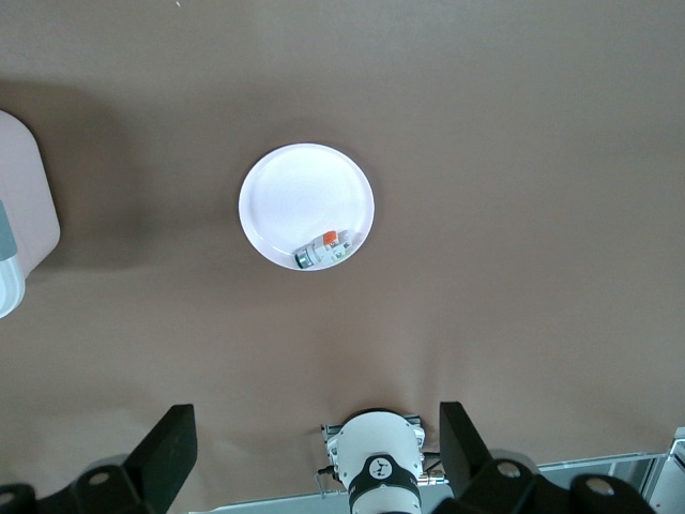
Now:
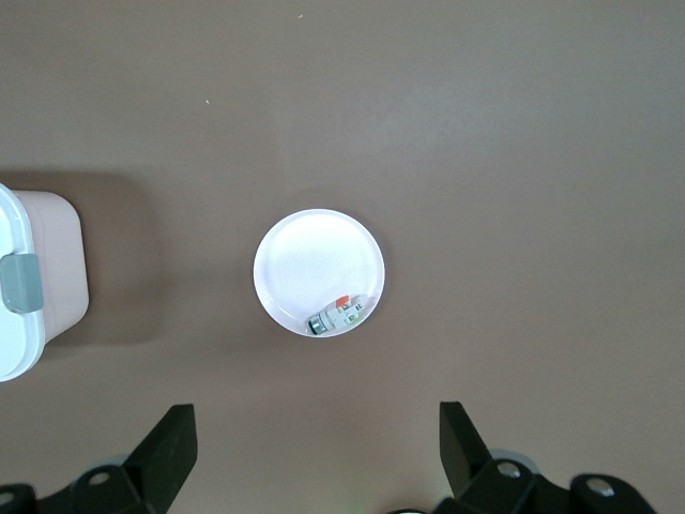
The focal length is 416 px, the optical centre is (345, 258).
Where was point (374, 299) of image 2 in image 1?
[361, 235]
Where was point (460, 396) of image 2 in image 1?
[434, 322]
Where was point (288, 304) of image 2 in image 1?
[274, 238]
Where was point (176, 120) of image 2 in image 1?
[140, 25]
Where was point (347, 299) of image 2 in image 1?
[334, 235]
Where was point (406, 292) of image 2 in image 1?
[393, 229]
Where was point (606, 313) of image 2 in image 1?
[577, 254]
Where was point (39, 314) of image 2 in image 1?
[14, 260]
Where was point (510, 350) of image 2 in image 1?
[484, 284]
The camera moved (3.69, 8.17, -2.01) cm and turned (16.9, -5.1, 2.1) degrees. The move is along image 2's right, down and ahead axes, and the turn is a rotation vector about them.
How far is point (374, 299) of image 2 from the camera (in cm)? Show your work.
Same point in image 1: (361, 235)
Lens distortion: small
With the camera's turn undone = (361, 235) rotated by (-16.9, 5.1, -2.1) degrees = (401, 359)
Shift in y = 359 - 299 = 60 px
Pixels from centre = 359 - 258 = 101 px
Depth = (focal length * move down - pixels from centre * move ahead) / shift = (416 * 8.17 - 101 * (-2.01)) / 60 = (3398.72 - (-203.01)) / 60 = 3601.73 / 60 = 60.0 cm
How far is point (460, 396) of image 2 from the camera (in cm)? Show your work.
Same point in image 1: (434, 322)
Lens distortion: small
With the camera's turn undone = (434, 322) rotated by (-16.9, 5.1, -2.1) degrees = (490, 457)
Shift in y = 457 - 396 = 61 px
Pixels from centre = 457 - 258 = 199 px
Depth = (focal length * move down - pixels from centre * move ahead) / shift = (416 * 8.17 - 199 * (-2.01)) / 61 = (3398.72 - (-399.99)) / 61 = 3798.71 / 61 = 62.3 cm
